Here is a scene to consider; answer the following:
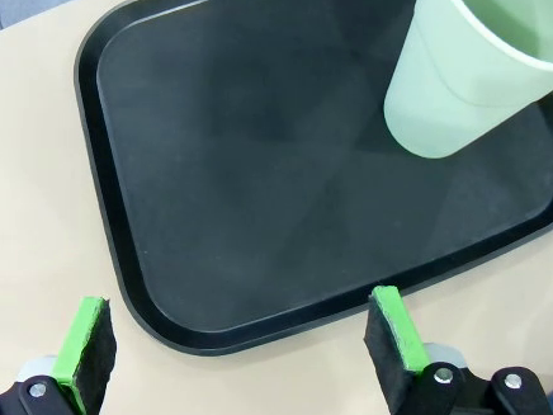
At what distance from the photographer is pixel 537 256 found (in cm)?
30.0

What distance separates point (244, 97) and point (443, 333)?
0.213m

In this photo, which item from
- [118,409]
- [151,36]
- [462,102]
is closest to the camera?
[462,102]

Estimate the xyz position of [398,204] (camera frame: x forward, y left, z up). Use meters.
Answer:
(0.301, -0.082, 0.001)

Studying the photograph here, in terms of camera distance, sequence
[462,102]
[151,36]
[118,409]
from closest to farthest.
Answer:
1. [462,102]
2. [118,409]
3. [151,36]

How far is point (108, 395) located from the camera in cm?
28.2

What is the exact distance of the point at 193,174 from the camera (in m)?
0.304

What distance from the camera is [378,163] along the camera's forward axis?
1.005 ft

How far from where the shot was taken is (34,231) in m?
0.301

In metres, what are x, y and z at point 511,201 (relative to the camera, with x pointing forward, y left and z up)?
(0.302, -0.170, 0.002)

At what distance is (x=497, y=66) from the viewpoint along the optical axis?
0.160m

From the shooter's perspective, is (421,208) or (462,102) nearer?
(462,102)

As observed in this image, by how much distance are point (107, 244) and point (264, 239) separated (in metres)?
0.108

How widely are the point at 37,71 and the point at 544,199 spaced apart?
15.97 inches

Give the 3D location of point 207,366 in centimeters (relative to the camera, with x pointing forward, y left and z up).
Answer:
(28.7, 4.4, -10.4)

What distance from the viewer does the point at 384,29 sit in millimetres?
325

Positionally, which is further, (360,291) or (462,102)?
(360,291)

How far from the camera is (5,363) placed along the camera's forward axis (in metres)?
0.284

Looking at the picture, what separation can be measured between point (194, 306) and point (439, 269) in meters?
0.160

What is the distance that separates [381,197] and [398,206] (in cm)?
1.4

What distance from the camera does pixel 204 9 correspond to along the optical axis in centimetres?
32.7

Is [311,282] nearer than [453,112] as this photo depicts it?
No

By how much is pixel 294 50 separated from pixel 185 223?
14.7 centimetres
